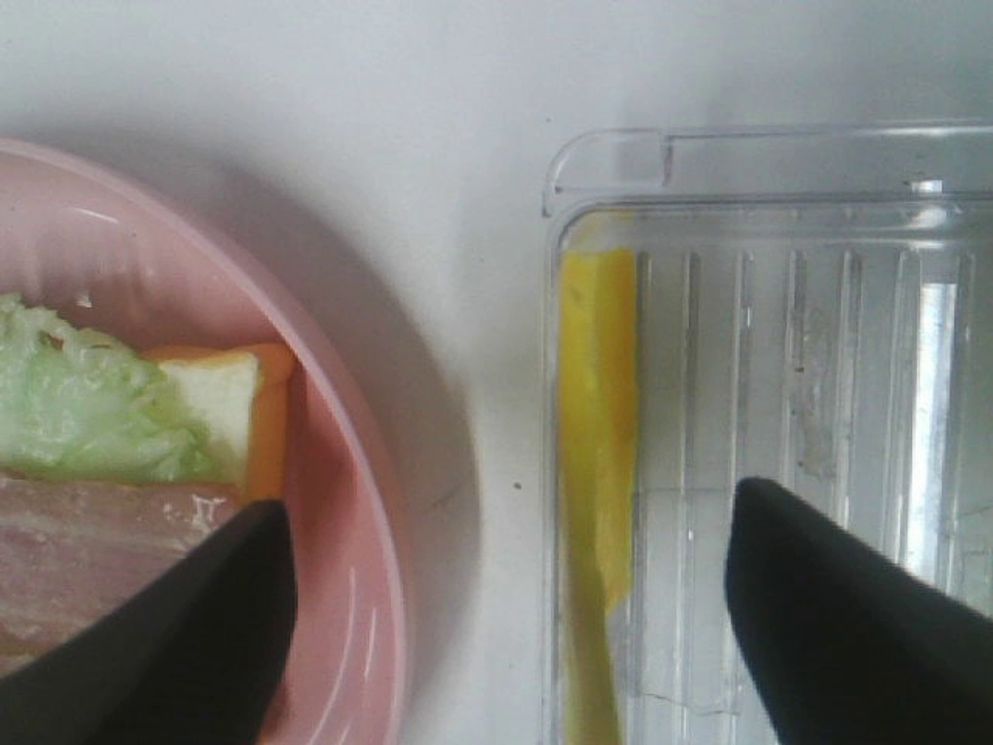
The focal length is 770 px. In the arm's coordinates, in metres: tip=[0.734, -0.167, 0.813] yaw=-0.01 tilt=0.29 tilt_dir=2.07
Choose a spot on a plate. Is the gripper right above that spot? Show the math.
Plate: pixel (98, 249)
Going straight down, the gripper lands at: (531, 444)
Offset right in the image ~ -0.107 m
Offset up in the image ~ 0.046 m
Image right, in the arm's axes = (cos(yaw), sin(yaw)) = (cos(-0.01), sin(-0.01)) = (1.000, -0.010)
Image up, in the arm's axes = (-sin(yaw), cos(yaw)) = (0.010, 1.000)
Move = offset right * image right + offset up * image up = -0.107 * (1.000, -0.010) + 0.046 * (0.010, 1.000) = (-0.107, 0.047) m
Goal = tip + move = (0.734, -0.167) + (-0.107, 0.047) = (0.627, -0.120) m
Length of the move = sqrt((-0.107)**2 + 0.047**2) = 0.117 m
Lined up (within 0.02 m)? 0.117 >= 0.02, so no
